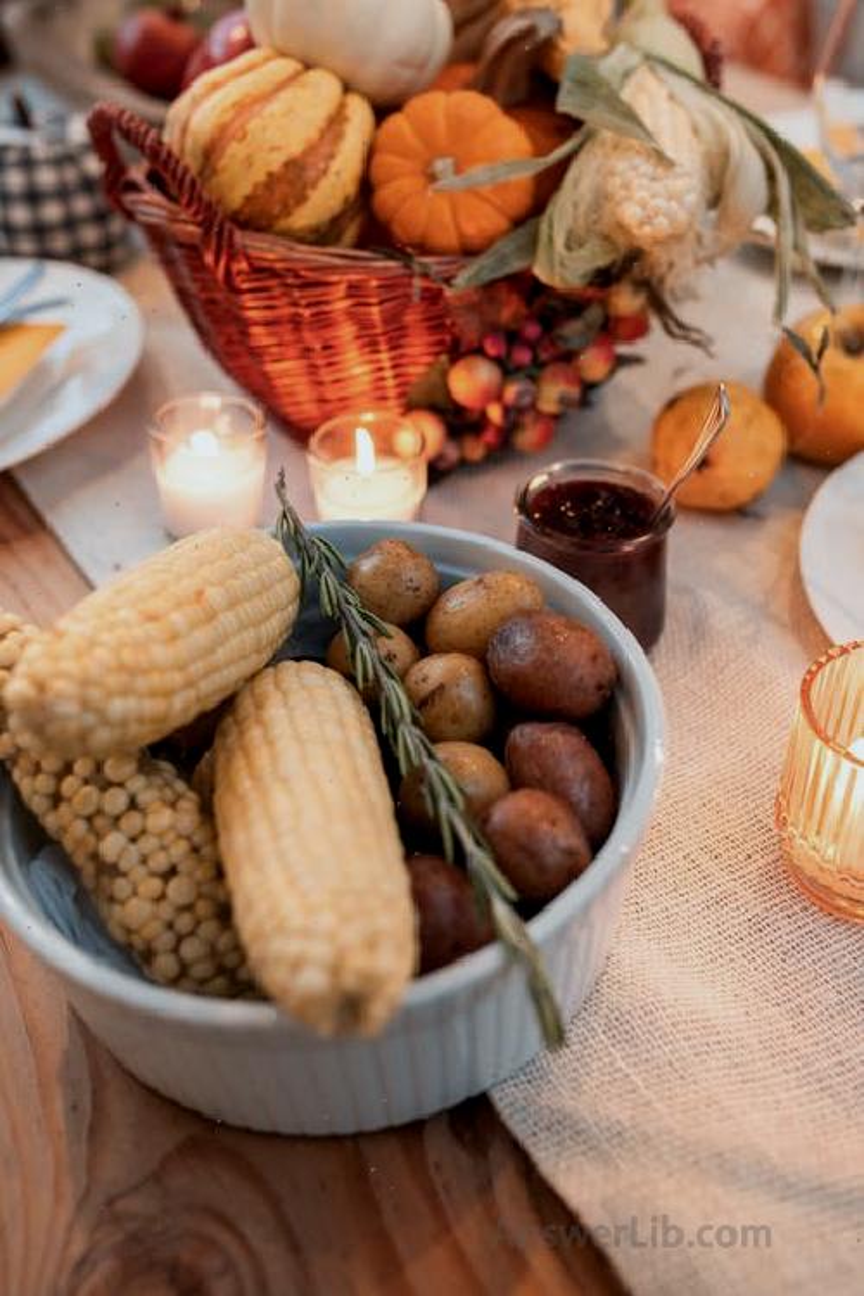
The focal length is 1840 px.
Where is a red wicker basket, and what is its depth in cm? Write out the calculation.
Pixel: (280, 291)
Endpoints: (90, 132), (412, 381)
Apparent size = √((412 - 90)² + (381 - 132)²) = 407 px
True size ≈ 19.0 cm
Distance = focal length · true size / apparent size = 1840 · 19.0 / 407 = 85.9 cm
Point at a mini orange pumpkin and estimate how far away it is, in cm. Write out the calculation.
Pixel: (441, 156)
Endpoints: (441, 253), (455, 90)
Apparent size = √((455 - 441)² + (253 - 90)²) = 164 px
True size ≈ 7.6 cm
Distance = focal length · true size / apparent size = 1840 · 7.6 / 164 = 85.3 cm
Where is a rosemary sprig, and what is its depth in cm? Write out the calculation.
Pixel: (417, 752)
Endpoints: (277, 482), (562, 1037)
Apparent size = √((562 - 277)² + (1037 - 482)²) = 624 px
True size ≈ 21.8 cm
Distance = focal length · true size / apparent size = 1840 · 21.8 / 624 = 64.3 cm
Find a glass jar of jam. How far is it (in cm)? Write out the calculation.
Pixel: (602, 536)
Endpoints: (548, 469), (664, 617)
Apparent size = √((664 - 548)² + (617 - 469)²) = 188 px
True size ≈ 8.1 cm
Distance = focal length · true size / apparent size = 1840 · 8.1 / 188 = 79.3 cm
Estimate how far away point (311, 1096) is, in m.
0.62
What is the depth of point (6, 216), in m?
1.06
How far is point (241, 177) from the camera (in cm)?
84.3
